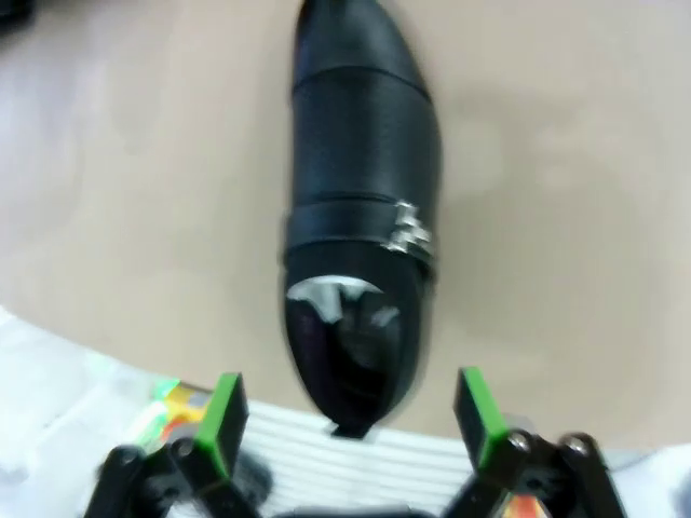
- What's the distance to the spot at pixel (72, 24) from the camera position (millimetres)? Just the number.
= 270
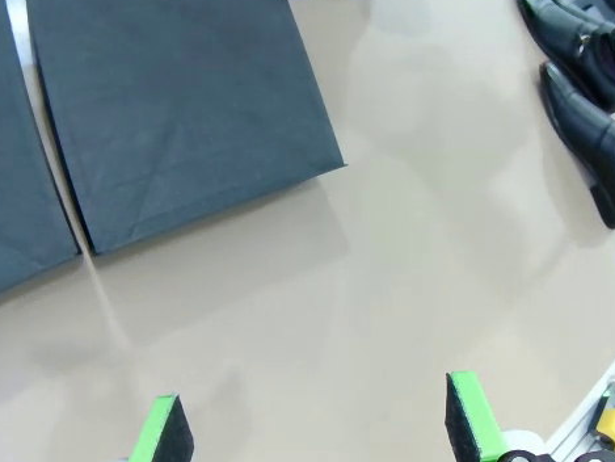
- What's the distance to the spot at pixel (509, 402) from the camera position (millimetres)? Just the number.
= 465
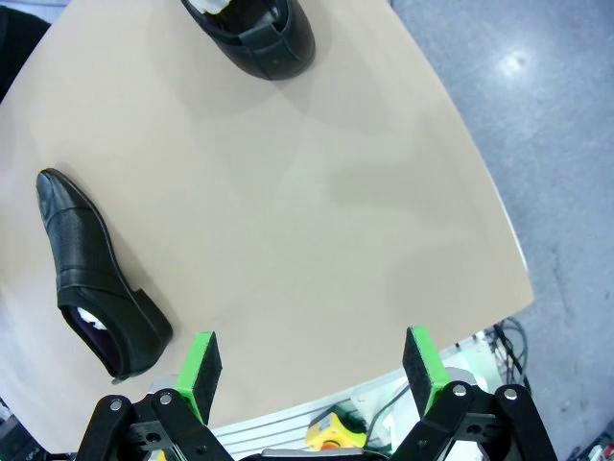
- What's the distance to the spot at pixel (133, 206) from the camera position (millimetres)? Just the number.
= 358
